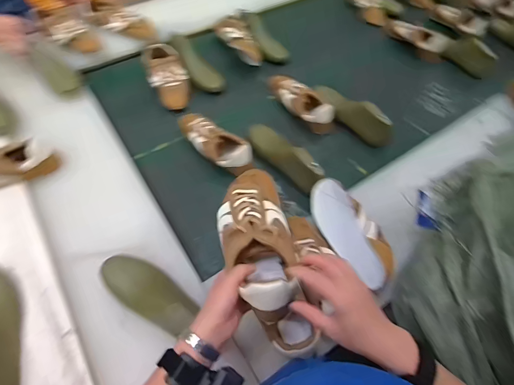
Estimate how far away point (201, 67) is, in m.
0.97
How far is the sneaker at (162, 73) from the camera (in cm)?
96.8
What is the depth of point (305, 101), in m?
0.90
